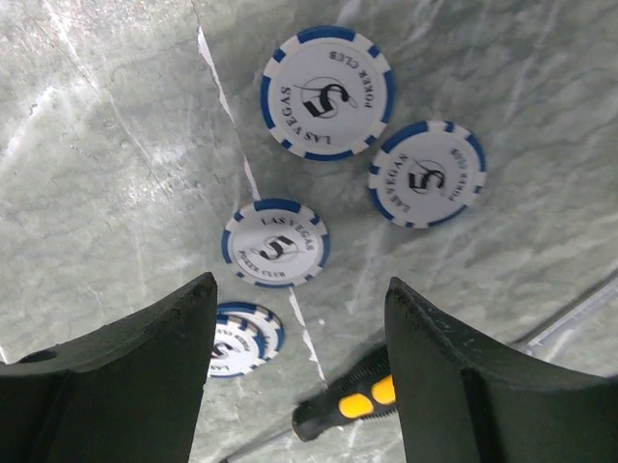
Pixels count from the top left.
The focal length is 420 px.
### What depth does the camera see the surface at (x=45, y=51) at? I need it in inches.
4.6 inches.

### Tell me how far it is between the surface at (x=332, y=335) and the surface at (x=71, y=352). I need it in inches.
4.9 inches.

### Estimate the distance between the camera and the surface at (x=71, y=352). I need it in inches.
3.1 inches.

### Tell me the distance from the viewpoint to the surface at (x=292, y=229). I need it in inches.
6.0 inches.

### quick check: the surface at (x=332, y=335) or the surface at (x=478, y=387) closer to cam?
The surface at (x=478, y=387).

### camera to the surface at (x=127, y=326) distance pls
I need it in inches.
3.8 inches.

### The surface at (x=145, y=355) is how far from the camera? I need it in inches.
3.4 inches.

